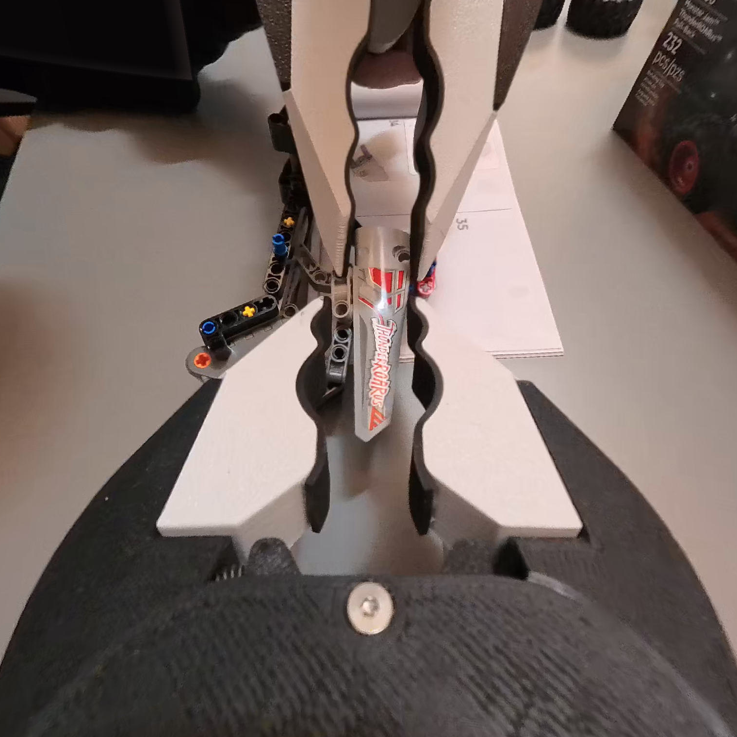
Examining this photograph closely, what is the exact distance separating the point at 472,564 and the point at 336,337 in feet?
0.33

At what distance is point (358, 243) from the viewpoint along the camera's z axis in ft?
0.50

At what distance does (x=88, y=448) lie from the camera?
0.594 feet

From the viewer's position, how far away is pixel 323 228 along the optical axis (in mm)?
143

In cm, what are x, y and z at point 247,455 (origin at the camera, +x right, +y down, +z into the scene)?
(-2.3, 1.6, 7.6)

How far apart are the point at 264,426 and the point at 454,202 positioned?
0.359 feet

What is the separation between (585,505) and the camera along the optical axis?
2.70 inches

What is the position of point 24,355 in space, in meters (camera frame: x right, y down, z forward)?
(-0.177, -0.008, 0.202)

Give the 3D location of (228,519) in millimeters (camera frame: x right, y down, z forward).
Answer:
(-23, 24, 66)

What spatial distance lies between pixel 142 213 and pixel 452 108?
8.24 inches

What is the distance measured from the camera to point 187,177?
0.26 metres

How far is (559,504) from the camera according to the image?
0.07 m

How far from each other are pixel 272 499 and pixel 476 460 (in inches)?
1.47

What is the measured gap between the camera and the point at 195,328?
0.21m

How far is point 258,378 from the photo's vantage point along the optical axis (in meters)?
0.09

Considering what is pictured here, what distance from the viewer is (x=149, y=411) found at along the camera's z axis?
187 mm

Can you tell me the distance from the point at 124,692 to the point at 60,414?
186 millimetres

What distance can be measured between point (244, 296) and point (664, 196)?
261mm
